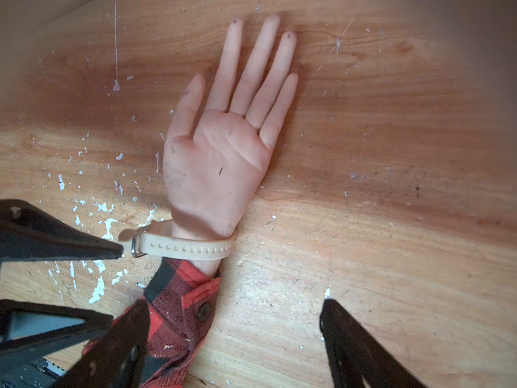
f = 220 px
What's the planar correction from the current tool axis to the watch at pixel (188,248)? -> 1.5 inches left, 1.0 inches down
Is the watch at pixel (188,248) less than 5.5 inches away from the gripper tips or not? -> Yes
